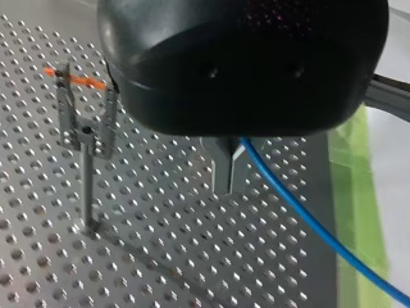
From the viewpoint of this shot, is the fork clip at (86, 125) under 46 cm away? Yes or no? yes
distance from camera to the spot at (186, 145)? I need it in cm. 40.0 cm
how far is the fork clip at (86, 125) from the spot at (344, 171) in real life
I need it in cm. 30.4 cm
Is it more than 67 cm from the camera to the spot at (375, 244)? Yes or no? no
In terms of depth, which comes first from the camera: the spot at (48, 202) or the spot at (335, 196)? the spot at (48, 202)
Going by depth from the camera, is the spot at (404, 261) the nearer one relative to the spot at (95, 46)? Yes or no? yes
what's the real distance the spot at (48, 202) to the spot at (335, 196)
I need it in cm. 28.1 cm
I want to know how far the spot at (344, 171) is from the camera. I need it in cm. 43.4 cm
